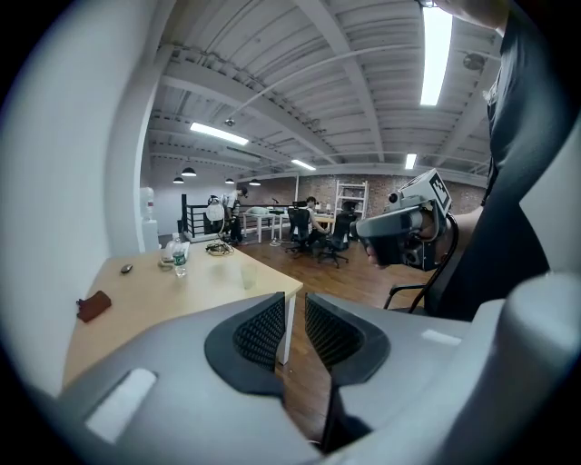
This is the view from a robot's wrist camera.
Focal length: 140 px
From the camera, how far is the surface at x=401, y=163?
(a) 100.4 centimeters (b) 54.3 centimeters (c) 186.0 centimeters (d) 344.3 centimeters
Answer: (d)
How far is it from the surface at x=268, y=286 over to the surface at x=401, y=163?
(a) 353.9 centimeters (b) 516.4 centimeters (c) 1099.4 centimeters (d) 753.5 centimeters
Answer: (b)
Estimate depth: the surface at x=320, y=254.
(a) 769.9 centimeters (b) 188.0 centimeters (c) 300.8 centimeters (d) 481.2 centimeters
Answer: (c)
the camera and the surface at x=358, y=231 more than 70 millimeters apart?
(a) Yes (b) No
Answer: (a)
